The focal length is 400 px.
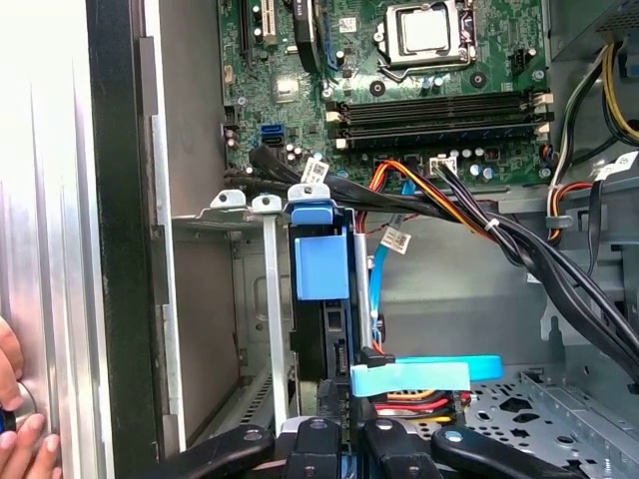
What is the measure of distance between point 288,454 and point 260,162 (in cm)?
20.1

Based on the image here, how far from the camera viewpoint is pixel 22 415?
33.7 cm

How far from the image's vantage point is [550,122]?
0.296m

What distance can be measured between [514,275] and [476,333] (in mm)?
55

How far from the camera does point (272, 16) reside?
29.7 centimetres

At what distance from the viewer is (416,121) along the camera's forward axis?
0.962 feet

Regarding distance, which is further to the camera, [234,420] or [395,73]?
[395,73]

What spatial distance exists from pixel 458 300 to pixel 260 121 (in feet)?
0.694

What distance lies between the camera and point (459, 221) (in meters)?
0.249

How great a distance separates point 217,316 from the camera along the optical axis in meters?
0.273

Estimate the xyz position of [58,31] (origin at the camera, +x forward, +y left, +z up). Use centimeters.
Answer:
(33.8, 22.6, 18.4)

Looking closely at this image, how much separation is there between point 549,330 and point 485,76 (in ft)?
0.617

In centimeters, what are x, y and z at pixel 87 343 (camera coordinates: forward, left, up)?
(34.1, 20.2, -8.7)

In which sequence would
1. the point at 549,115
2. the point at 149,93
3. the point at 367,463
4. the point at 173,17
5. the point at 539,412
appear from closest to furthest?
the point at 367,463 → the point at 149,93 → the point at 173,17 → the point at 539,412 → the point at 549,115

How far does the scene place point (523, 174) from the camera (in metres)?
0.295

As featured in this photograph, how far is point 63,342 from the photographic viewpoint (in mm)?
342

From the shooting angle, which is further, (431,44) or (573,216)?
(431,44)

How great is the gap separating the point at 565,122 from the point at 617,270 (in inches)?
4.59

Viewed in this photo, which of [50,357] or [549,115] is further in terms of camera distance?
[50,357]

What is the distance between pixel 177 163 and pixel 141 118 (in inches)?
2.27

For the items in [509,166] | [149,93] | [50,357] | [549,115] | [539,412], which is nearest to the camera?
[149,93]

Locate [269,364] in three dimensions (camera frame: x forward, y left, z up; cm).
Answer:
(32.0, 4.1, -9.8)

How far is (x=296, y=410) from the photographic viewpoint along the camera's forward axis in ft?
0.567
